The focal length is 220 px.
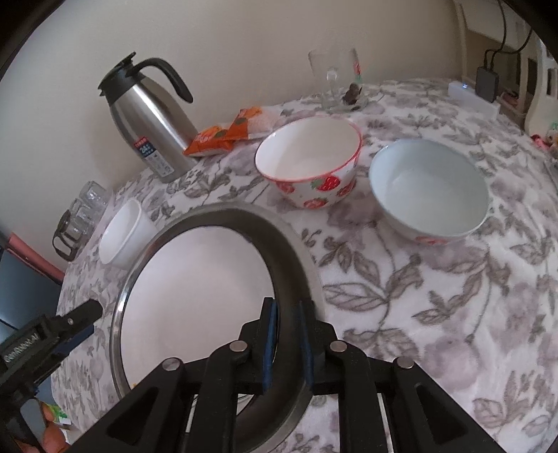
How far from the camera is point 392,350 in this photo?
0.135 m

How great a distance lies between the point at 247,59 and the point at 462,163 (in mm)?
447

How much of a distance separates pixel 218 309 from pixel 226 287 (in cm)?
2.1

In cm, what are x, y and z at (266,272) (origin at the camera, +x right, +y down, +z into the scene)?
(-0.8, 3.1, 14.8)

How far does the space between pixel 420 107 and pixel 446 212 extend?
0.246 metres

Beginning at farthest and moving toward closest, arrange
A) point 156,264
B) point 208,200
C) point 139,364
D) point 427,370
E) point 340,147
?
point 208,200, point 340,147, point 156,264, point 139,364, point 427,370

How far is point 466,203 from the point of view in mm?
148

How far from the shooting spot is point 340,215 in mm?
223

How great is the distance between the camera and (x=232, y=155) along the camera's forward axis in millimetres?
365

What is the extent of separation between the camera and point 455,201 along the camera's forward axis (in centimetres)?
16.1

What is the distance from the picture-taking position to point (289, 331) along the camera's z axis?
0.381ft

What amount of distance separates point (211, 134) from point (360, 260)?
33.9cm

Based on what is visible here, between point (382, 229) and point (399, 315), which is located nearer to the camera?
point (399, 315)

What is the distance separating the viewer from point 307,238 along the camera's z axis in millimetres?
220

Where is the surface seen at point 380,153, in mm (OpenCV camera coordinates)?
(94, -71, 183)

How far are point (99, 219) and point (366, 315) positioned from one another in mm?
676

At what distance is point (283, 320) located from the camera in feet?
0.400

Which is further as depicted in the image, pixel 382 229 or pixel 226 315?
pixel 382 229

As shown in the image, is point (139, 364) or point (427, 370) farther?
point (139, 364)

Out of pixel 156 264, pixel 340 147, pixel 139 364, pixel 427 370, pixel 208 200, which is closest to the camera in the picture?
pixel 427 370

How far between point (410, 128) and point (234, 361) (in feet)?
1.146

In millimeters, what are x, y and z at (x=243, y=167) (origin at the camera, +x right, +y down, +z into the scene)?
(-55, -92, 331)

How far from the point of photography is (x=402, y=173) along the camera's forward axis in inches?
7.58
